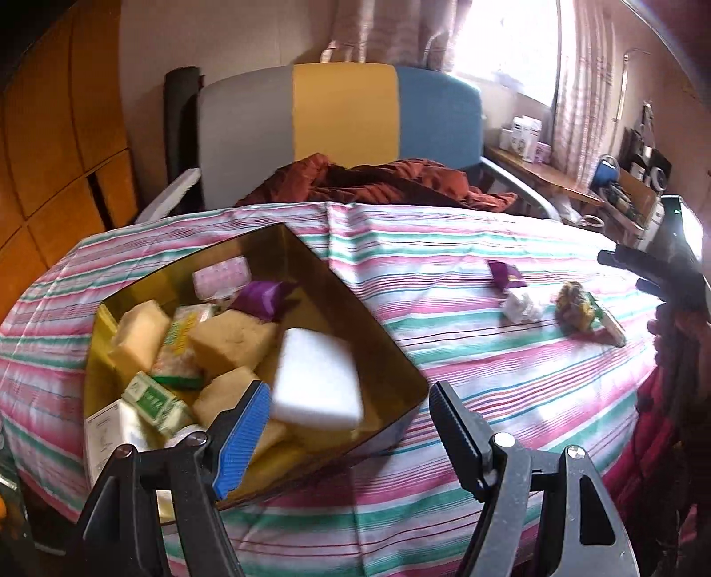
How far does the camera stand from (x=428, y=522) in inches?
5.93

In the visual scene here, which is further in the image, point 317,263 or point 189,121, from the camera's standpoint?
point 189,121

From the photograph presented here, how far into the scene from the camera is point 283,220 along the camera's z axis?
44.3cm

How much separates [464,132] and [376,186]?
0.65m

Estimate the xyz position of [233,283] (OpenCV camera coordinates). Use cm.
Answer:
(-13.3, -3.0, 29.3)

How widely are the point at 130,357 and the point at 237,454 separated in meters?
0.21

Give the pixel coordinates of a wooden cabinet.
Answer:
(53, 156)

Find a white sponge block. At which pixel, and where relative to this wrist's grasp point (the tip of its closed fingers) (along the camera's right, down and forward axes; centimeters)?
[318, 382], offset (-2.1, 1.5, 5.2)

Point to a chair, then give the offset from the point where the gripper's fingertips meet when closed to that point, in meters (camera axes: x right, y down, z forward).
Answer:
(342, 111), offset (-0.024, -0.740, 0.653)

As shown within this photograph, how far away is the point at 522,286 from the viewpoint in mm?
319

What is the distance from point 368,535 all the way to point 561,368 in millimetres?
270

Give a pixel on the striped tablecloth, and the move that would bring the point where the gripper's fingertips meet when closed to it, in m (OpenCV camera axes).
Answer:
(467, 355), offset (0.119, 0.011, 0.126)

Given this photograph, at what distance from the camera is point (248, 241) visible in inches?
12.76

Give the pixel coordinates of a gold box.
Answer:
(378, 329)

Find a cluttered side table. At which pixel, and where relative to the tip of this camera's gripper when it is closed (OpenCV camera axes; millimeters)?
(542, 173), offset (854, -640, 743)

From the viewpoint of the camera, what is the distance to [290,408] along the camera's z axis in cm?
15.8

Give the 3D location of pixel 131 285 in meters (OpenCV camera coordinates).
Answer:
(-0.272, -0.031, 0.261)

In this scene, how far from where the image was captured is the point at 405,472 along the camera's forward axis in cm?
18.0

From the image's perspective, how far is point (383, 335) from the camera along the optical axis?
21.3 cm

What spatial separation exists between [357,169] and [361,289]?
1.393ft

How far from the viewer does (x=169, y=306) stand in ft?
0.98

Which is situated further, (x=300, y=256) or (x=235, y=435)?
(x=300, y=256)

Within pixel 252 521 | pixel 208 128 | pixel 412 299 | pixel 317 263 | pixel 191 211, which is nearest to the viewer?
pixel 252 521
